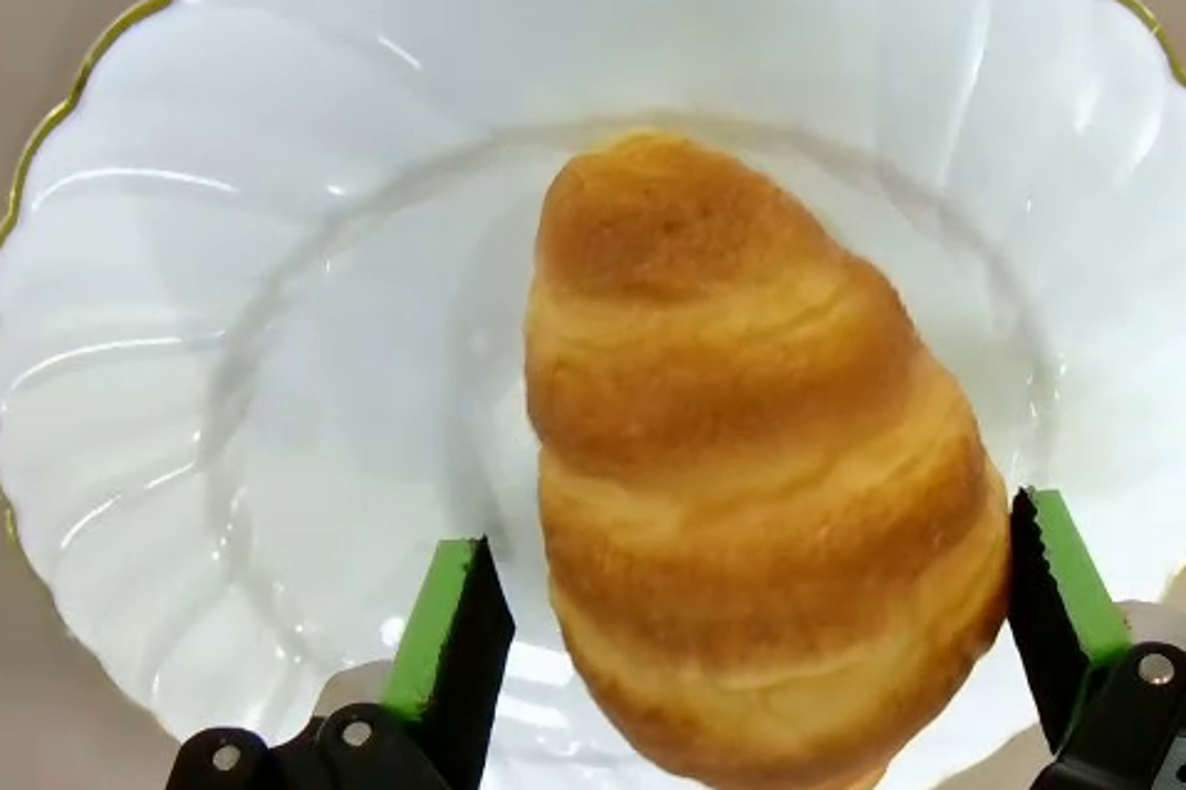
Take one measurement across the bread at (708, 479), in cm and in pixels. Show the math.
Actual size ≈ 6.2 cm
Edge pixels: (538, 499), (986, 449)
Apparent size = √((986 − 538)² + (499 − 449)²) = 451 px
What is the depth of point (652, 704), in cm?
11.3
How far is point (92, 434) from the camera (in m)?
0.12
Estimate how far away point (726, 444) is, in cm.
10.1
